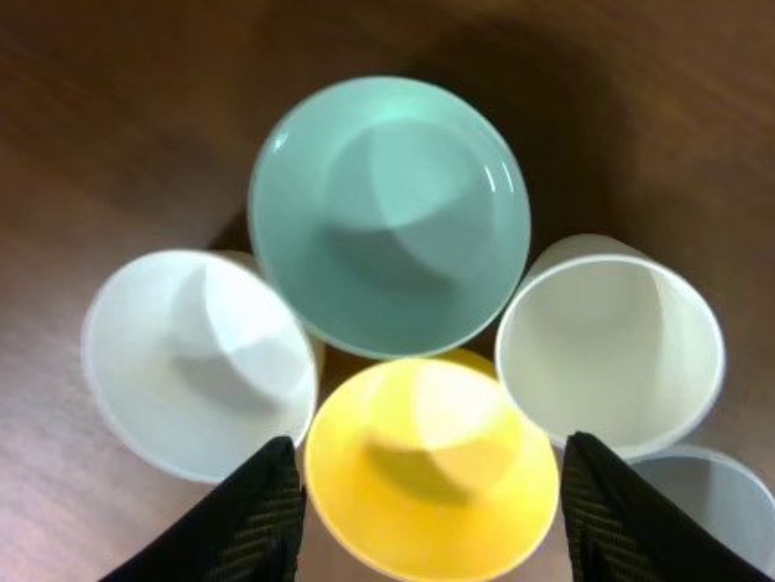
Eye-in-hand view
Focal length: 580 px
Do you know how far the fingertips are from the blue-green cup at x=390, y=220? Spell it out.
two hundred eight millimetres
